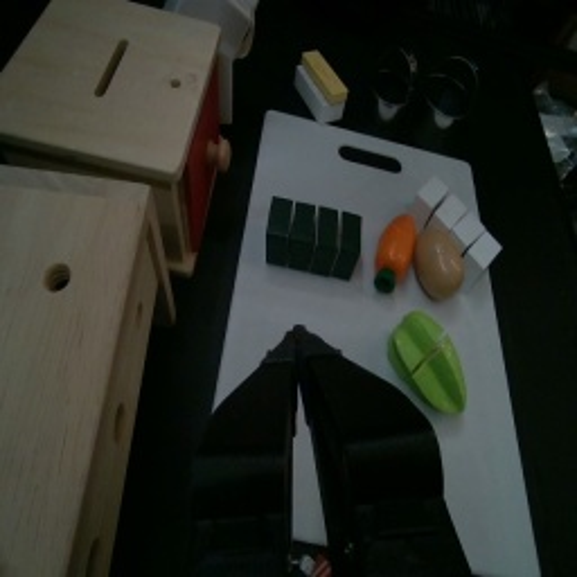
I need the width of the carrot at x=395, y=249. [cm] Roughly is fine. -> 3
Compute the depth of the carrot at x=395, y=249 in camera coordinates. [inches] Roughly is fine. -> 13
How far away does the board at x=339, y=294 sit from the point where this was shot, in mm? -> 337
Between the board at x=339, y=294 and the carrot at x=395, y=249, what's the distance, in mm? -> 60
